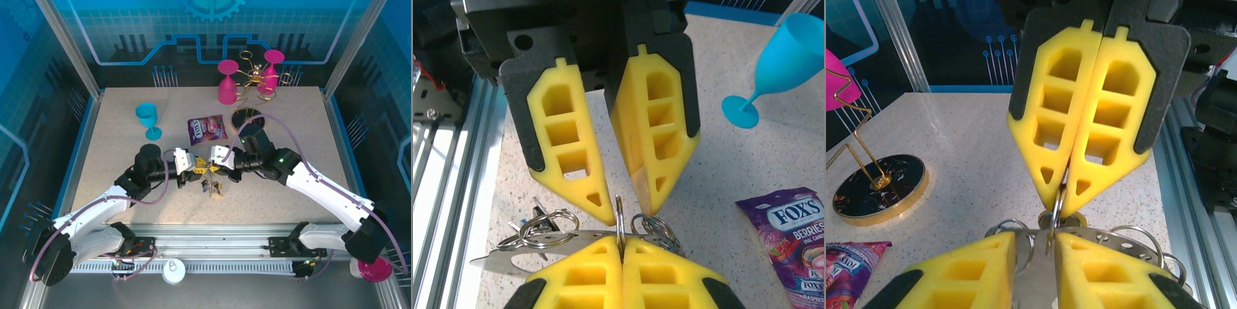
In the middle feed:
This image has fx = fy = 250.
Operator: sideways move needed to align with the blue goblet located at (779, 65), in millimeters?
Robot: right by 214 mm
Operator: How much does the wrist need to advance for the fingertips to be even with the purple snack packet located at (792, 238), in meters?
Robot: 0.185 m
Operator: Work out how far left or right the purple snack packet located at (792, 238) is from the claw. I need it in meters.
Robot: right by 0.230 m
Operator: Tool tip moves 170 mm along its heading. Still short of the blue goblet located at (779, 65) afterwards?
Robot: yes
